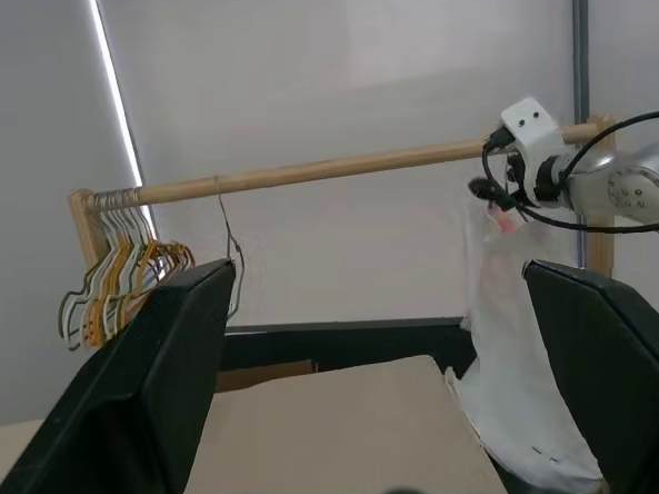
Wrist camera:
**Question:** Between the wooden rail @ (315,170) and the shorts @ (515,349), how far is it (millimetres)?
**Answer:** Around 389 millimeters, point to point.

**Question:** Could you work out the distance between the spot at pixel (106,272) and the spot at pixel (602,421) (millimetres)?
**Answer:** Close to 678 millimeters.

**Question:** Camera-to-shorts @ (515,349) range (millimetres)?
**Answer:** Roughly 579 millimeters.

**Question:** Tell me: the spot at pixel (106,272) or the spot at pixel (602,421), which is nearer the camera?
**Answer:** Going with the spot at pixel (602,421).

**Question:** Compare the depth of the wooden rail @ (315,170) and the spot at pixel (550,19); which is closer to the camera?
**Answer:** The closer one is the wooden rail @ (315,170).

